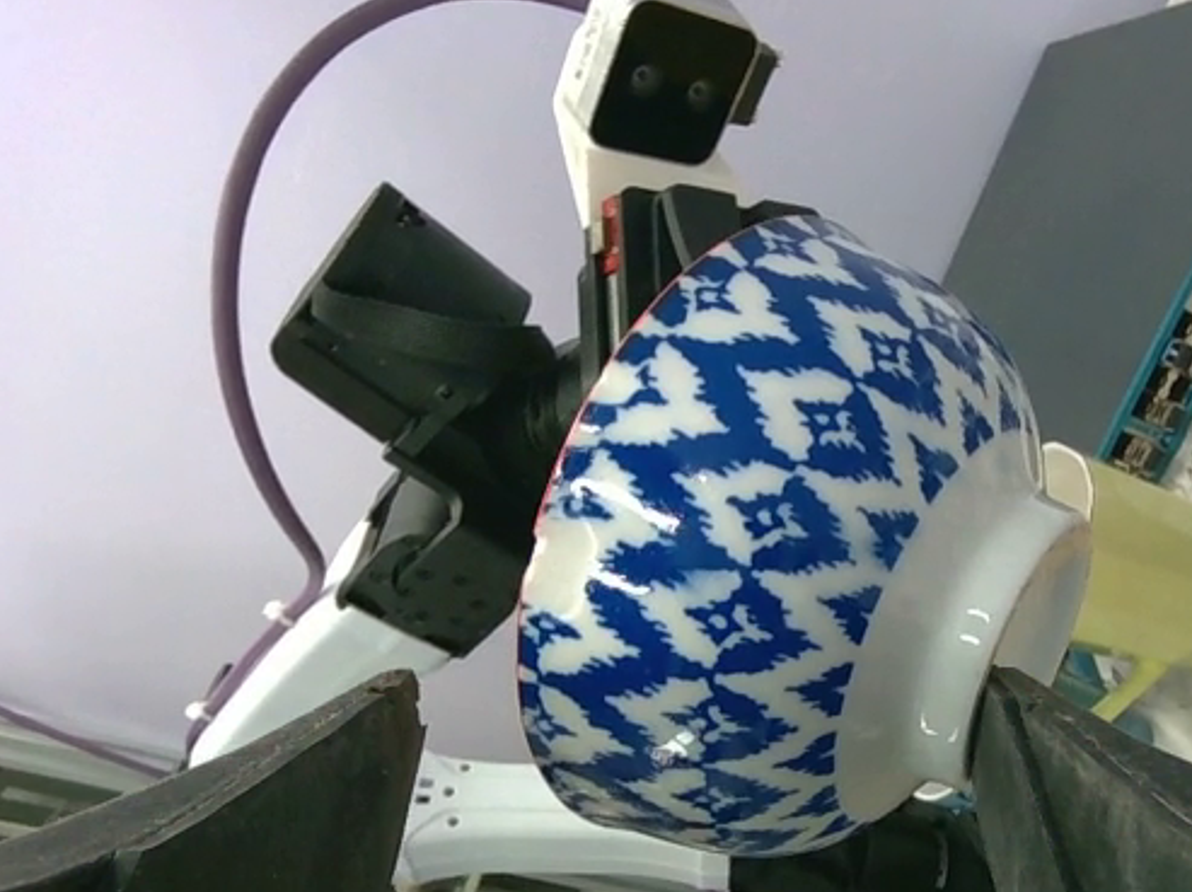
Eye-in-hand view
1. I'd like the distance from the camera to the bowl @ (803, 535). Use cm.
Around 12.0 centimetres.
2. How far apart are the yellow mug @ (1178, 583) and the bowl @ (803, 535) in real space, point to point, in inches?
approx 12.9 inches
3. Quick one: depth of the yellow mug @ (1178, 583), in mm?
Somewhere near 395 millimetres.
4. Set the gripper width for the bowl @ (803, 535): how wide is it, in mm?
My estimate is 65 millimetres.
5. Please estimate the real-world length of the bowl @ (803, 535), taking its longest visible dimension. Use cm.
Maybe 9.5 centimetres.
